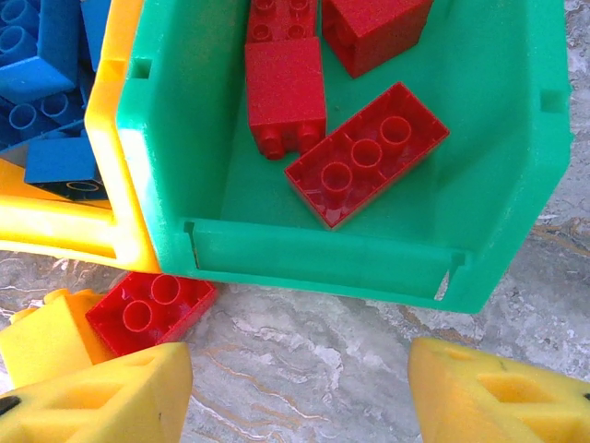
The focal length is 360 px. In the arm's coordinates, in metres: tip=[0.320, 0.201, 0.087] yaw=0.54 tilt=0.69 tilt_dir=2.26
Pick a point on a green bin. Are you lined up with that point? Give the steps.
Green bin: pixel (312, 263)
Spot straight below the gripper: (317, 338)
Offset right in the image: about 0.002 m
Offset up in the image: about 0.028 m
Image right, in the arm's axes = (cos(yaw), sin(yaw)) = (cos(0.54), sin(0.54)) = (0.858, 0.514)
Image up, in the arm's axes = (-sin(yaw), cos(yaw)) = (-0.514, 0.858)
Move = offset right * image right + offset up * image up = 0.002 * (0.858, 0.514) + 0.028 * (-0.514, 0.858) = (-0.013, 0.025) m
Target = tip + move = (0.320, 0.201) + (-0.013, 0.025) = (0.307, 0.226) m
Distance to move = sqrt((-0.013)^2 + 0.025^2) = 0.028 m
Lined up (within 0.02 m)? 0.028 >= 0.02, so no
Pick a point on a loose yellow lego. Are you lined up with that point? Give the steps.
Loose yellow lego: pixel (45, 337)
Spot straight below the gripper: (317, 338)
Offset right in the image: about -0.105 m
Offset up in the image: about 0.002 m
Image right, in the arm's axes = (cos(yaw), sin(yaw)) = (cos(0.54), sin(0.54)) = (0.858, 0.514)
Image up, in the arm's axes = (-sin(yaw), cos(yaw)) = (-0.514, 0.858)
Move = offset right * image right + offset up * image up = -0.105 * (0.858, 0.514) + 0.002 * (-0.514, 0.858) = (-0.091, -0.052) m
Target = tip + move = (0.320, 0.201) + (-0.091, -0.052) = (0.229, 0.149) m
Distance to move = sqrt((-0.091)^2 + (-0.052)^2) = 0.105 m
Lined up (within 0.02 m)? 0.105 >= 0.02, so no
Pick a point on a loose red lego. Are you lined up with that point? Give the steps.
Loose red lego: pixel (152, 312)
Spot straight below the gripper: (317, 338)
Offset right in the image: about -0.066 m
Offset up in the image: about 0.012 m
Image right, in the arm's axes = (cos(yaw), sin(yaw)) = (cos(0.54), sin(0.54)) = (0.858, 0.514)
Image up, in the arm's axes = (-sin(yaw), cos(yaw)) = (-0.514, 0.858)
Move = offset right * image right + offset up * image up = -0.066 * (0.858, 0.514) + 0.012 * (-0.514, 0.858) = (-0.063, -0.024) m
Target = tip + move = (0.320, 0.201) + (-0.063, -0.024) = (0.257, 0.177) m
Distance to move = sqrt((-0.063)^2 + (-0.024)^2) = 0.067 m
Lined up (within 0.02 m)? 0.067 >= 0.02, so no
